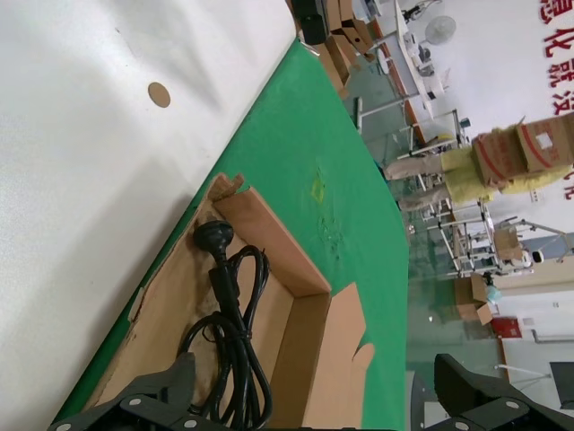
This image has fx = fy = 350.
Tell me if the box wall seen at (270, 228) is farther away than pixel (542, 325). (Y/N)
N
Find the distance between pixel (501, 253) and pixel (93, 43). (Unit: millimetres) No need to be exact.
5014 millimeters
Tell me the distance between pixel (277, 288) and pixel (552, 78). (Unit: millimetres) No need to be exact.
5049 millimeters
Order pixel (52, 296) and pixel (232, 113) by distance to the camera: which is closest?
Pixel (52, 296)
